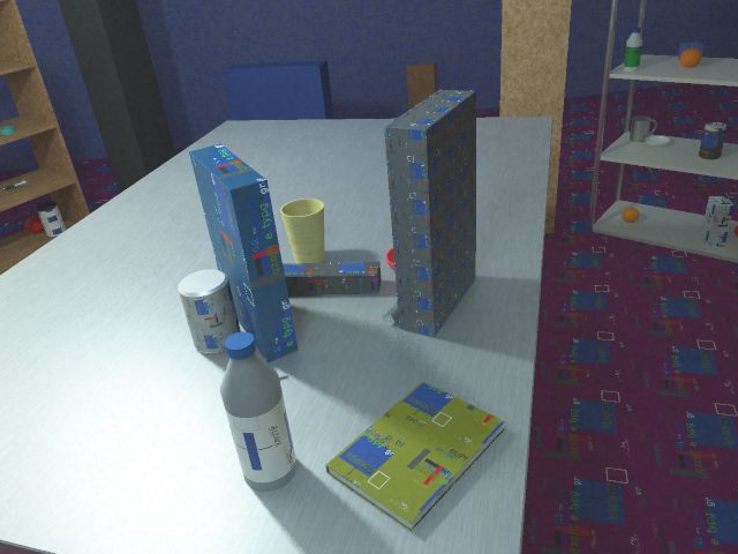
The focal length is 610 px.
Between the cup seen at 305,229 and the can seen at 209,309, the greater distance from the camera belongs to the cup.
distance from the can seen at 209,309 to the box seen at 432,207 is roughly 35 centimeters
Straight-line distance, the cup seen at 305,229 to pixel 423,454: 51 centimeters.
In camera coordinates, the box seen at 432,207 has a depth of 81 centimeters.
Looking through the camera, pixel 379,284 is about 105 centimeters away.
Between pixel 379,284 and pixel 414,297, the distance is 16 centimeters.
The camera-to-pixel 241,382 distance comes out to 62 centimeters.
